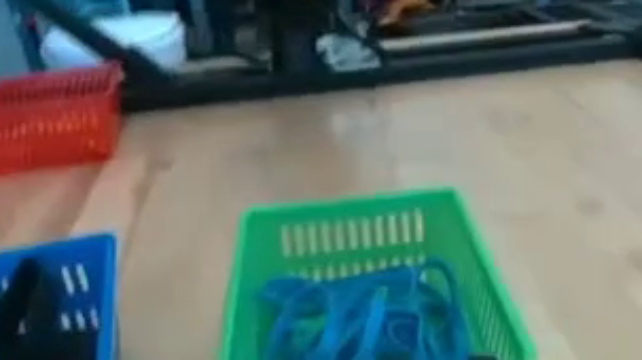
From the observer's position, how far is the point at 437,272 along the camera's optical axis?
0.322 meters

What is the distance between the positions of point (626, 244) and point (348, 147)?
0.241 meters

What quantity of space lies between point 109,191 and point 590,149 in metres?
0.361

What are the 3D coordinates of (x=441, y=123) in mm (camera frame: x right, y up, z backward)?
(103, 47, -583)

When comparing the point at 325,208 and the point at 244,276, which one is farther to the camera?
the point at 325,208

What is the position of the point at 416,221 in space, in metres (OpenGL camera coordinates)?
(0.051, -0.022, -0.358)

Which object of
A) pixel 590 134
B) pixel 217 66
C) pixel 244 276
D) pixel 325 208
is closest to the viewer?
pixel 244 276

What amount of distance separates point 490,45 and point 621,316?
459mm

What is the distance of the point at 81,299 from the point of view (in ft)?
1.138

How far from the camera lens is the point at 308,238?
0.358 m

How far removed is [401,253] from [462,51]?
0.408 m

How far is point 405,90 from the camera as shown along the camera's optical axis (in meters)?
0.675

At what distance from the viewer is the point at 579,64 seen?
0.708 m

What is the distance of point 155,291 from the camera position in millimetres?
390

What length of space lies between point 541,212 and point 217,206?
218 mm

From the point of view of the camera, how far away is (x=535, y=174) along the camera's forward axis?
1.566 feet

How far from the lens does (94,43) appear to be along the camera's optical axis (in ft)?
2.417

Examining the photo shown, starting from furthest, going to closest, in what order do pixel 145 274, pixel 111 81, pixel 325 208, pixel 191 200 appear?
pixel 111 81
pixel 191 200
pixel 145 274
pixel 325 208

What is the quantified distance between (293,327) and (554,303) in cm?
13.8

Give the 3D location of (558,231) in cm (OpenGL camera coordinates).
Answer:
(14.5, -3.2, -40.5)

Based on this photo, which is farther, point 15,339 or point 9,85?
point 9,85

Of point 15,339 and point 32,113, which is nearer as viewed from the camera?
point 15,339

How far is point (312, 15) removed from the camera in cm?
69.9
